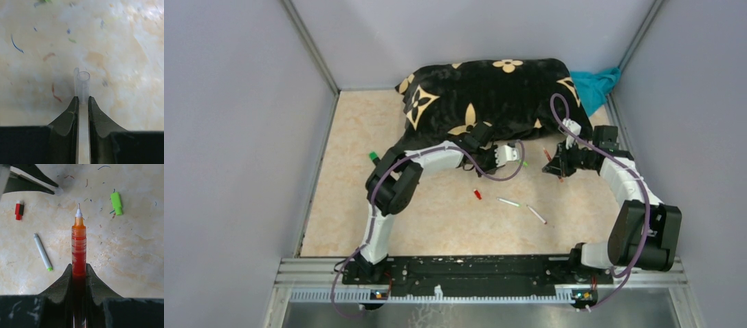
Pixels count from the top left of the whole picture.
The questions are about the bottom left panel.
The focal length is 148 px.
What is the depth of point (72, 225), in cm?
26.9
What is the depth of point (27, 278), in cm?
30.7
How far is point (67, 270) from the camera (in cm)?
12.0
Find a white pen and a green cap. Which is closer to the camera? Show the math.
White pen: at (42, 251), depth ≈ 28.7 cm
Green cap: at (116, 203), depth ≈ 22.7 cm
Depths: 22.7 < 28.7
Answer: green cap
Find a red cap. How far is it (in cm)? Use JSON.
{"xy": [19, 209], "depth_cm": 30.7}
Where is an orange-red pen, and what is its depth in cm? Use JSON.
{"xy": [79, 240], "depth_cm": 9.3}
